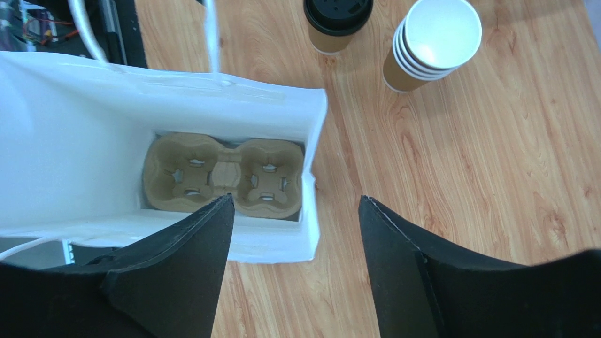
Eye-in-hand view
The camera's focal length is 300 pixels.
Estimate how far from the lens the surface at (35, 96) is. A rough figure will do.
26 cm
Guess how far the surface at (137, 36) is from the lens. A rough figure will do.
47 cm
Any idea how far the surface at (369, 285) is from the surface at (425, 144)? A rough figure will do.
23 cm
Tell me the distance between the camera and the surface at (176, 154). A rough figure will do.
41 cm
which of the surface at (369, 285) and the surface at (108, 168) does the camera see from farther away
the surface at (369, 285)
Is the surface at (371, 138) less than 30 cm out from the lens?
no
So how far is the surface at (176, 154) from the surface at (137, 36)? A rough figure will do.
21 cm
